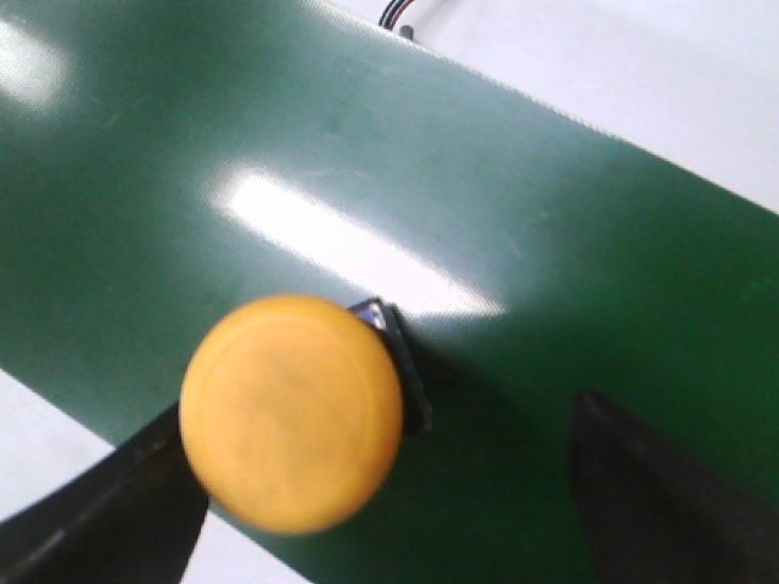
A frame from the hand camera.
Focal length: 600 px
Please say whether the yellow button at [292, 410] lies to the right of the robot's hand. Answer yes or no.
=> No.
